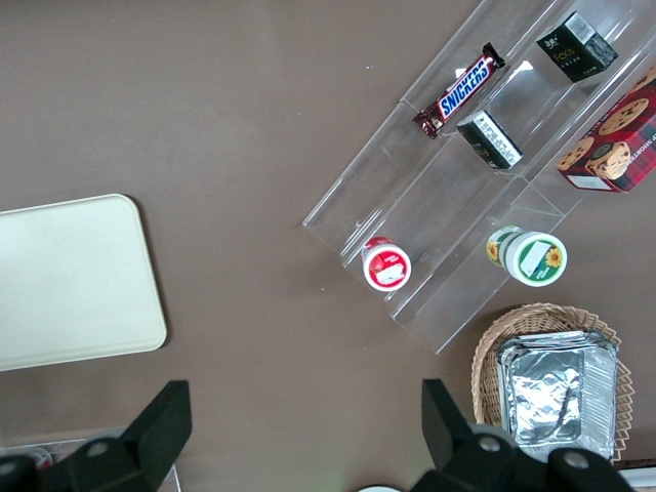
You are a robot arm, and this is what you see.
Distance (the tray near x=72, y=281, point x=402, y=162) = 54.4 centimeters
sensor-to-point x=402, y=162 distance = 59.8 centimeters
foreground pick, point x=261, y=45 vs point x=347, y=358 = point x=261, y=45
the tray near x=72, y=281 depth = 64.4 centimeters
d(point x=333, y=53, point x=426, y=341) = 44.9 centimeters
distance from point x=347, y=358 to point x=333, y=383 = 5.1 centimeters
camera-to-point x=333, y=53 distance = 57.0 centimeters
